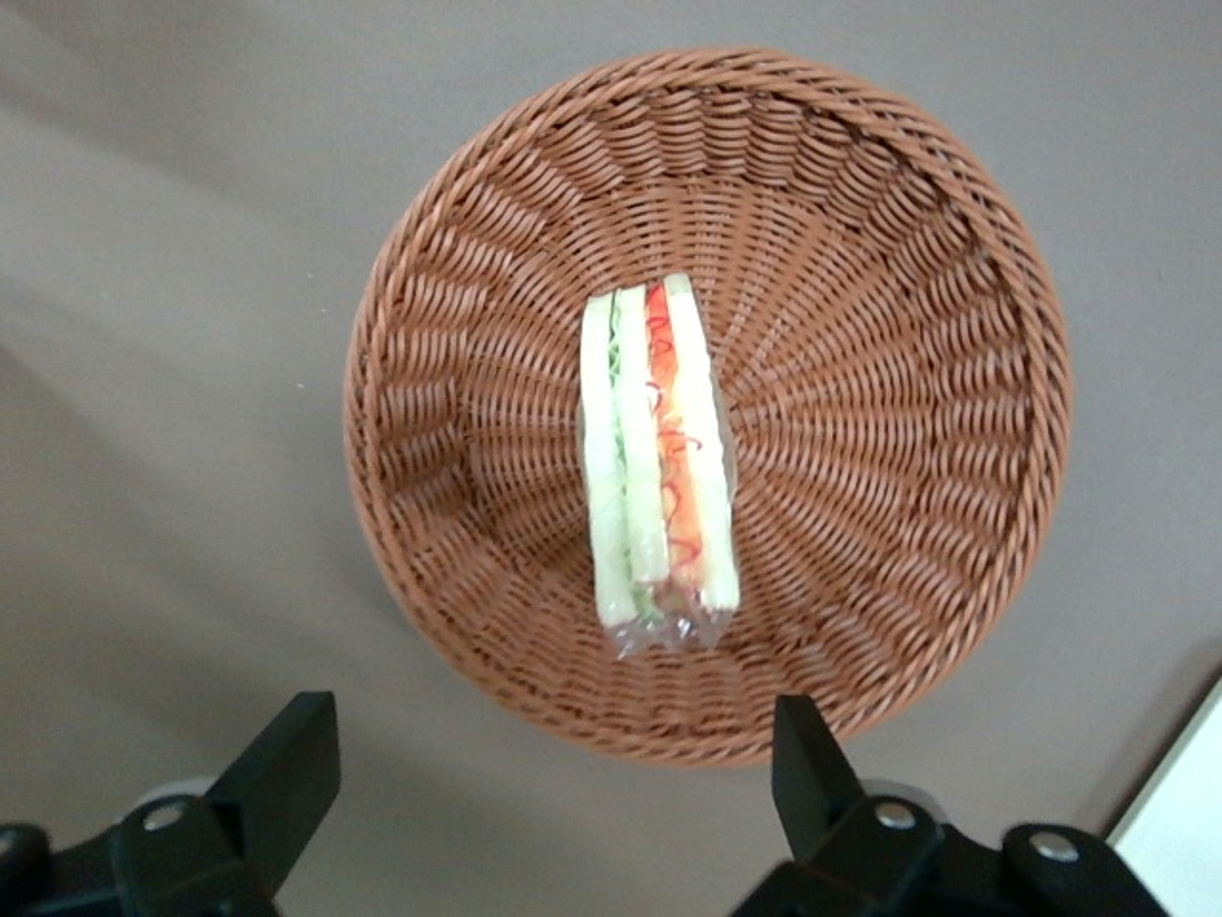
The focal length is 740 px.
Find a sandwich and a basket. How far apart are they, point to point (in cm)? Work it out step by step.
Sandwich: pixel (655, 469), depth ≈ 25.4 cm
Basket: pixel (898, 381), depth ≈ 32.9 cm
Difference across the image ≈ 11.9 cm
Depth difference = 32.9 − 25.4 = 7.5 cm
Total distance = √(difference across the image² + depth difference²) = √(11.9² + 7.5²) = 14.1 cm
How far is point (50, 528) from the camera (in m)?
0.378
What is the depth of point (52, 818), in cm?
40.7
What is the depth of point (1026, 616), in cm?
36.1
